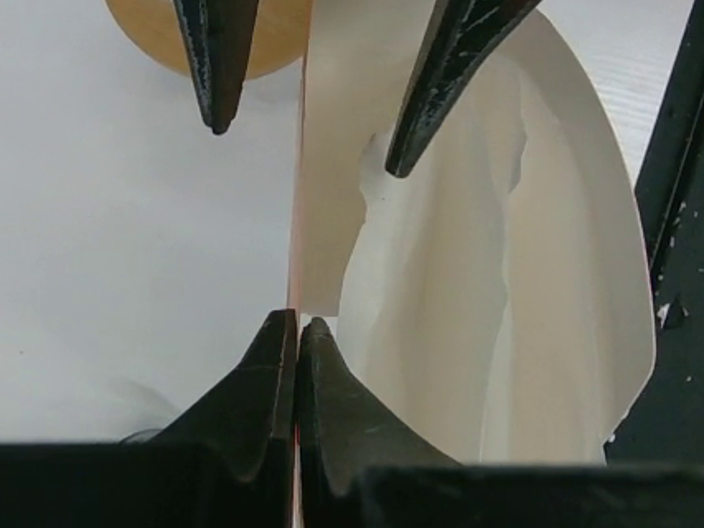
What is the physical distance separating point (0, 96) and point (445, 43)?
42.7cm

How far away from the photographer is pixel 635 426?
41.4 centimetres

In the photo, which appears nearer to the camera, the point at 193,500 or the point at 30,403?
the point at 193,500

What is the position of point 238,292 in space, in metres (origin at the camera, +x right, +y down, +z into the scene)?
(-0.076, 0.019, 0.424)

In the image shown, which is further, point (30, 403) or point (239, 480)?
point (30, 403)

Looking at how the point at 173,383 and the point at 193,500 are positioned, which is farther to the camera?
the point at 173,383

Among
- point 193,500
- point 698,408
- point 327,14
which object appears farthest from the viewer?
point 698,408

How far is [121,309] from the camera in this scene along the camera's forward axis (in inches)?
16.78

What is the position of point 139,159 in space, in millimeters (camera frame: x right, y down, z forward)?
(-145, -71, 426)

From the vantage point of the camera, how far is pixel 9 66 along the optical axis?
0.430m

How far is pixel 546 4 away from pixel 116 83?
28.8 centimetres

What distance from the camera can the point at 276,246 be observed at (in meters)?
0.423

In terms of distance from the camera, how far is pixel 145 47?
282mm

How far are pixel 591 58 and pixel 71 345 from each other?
0.390 metres

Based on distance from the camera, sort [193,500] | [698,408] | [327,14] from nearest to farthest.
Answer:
[193,500]
[327,14]
[698,408]

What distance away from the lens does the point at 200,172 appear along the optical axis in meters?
0.425

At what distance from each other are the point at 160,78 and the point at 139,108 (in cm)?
2.5

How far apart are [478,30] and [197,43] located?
0.165ft

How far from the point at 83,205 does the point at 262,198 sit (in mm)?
126

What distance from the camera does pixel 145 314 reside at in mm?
426

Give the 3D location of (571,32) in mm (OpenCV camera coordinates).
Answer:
(138, -147, 417)

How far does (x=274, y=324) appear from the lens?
13.6cm

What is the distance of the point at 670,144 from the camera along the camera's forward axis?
0.415m
